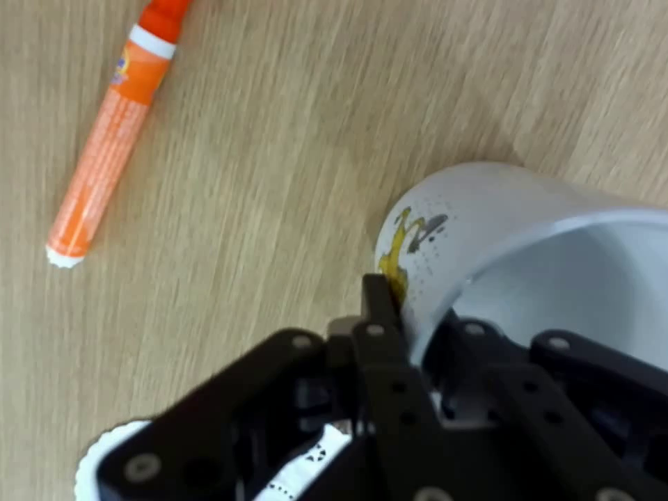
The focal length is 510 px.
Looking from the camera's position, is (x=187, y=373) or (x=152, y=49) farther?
(x=187, y=373)

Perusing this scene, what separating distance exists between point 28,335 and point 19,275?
0.03 metres

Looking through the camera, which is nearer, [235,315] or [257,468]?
[257,468]

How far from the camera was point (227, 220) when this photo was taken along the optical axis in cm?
21.2

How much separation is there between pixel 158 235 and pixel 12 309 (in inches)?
3.18

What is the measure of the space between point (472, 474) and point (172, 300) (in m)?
0.17

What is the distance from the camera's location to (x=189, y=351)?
234 millimetres

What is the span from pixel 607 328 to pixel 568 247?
34mm

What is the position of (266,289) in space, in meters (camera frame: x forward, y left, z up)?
(0.224, 0.030, -0.017)

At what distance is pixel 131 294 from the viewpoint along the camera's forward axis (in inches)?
8.81

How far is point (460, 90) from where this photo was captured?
0.645 ft

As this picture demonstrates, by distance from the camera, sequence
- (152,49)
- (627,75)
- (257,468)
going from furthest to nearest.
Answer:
(627,75), (152,49), (257,468)

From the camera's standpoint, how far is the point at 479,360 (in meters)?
0.11

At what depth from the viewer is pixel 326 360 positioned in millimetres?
122

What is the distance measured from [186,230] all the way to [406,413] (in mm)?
149

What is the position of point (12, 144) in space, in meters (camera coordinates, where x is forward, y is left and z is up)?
(0.200, 0.131, 0.043)

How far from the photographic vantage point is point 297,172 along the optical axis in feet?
0.68

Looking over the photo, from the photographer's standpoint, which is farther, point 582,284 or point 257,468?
point 582,284

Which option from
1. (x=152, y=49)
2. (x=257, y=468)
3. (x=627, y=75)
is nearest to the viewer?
(x=257, y=468)

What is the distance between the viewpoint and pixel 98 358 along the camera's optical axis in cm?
23.5

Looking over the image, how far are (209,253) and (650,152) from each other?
18.1 cm

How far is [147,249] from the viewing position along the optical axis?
8.51 inches

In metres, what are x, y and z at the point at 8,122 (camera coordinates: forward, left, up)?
(0.197, 0.130, 0.051)
